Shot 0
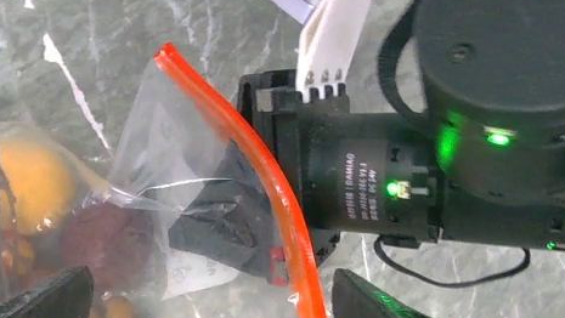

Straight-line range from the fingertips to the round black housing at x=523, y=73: 9.5 cm.
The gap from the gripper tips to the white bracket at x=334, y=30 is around 12.6 cm.
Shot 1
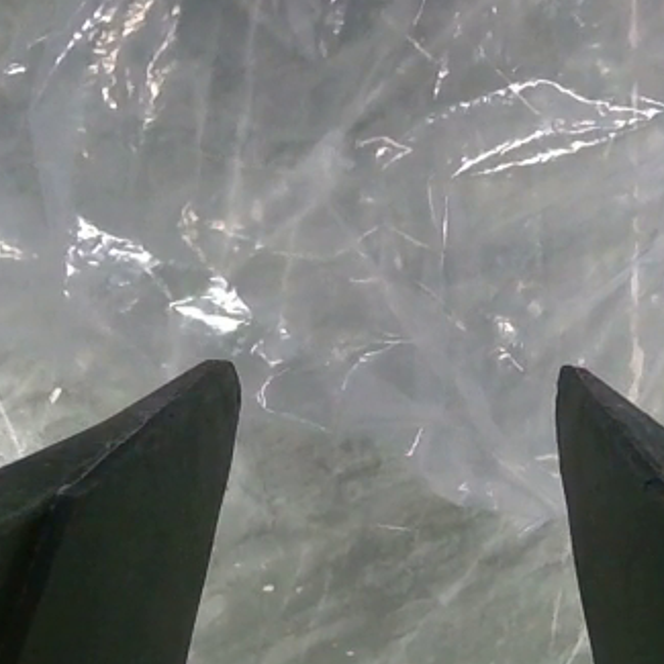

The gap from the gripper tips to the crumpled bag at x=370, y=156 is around 12.1 cm.
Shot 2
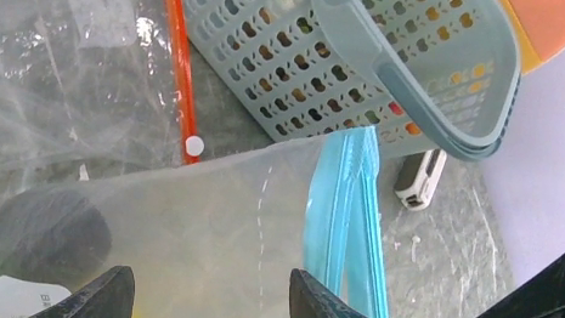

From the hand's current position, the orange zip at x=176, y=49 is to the left.
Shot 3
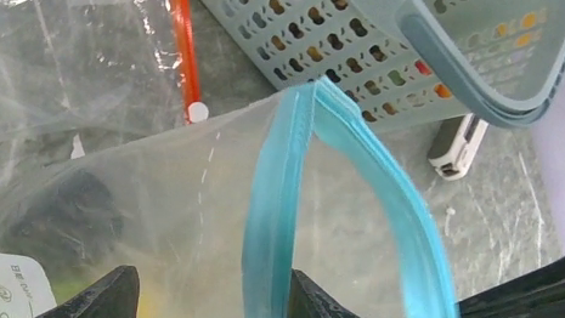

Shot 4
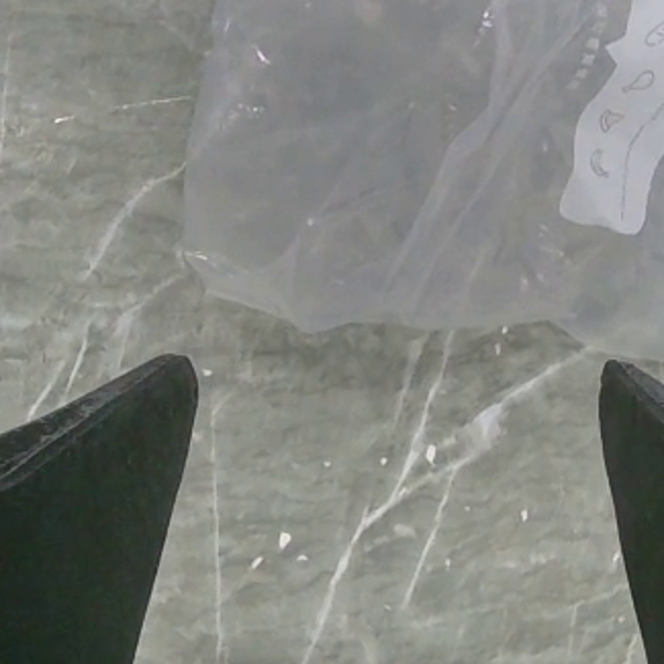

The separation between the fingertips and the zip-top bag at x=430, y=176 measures 20.4 cm.
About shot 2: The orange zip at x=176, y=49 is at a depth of 37.8 cm.
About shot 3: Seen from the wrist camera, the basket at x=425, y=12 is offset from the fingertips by 10.9 cm to the right.
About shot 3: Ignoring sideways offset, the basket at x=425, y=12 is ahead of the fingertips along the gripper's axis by 18.5 cm.
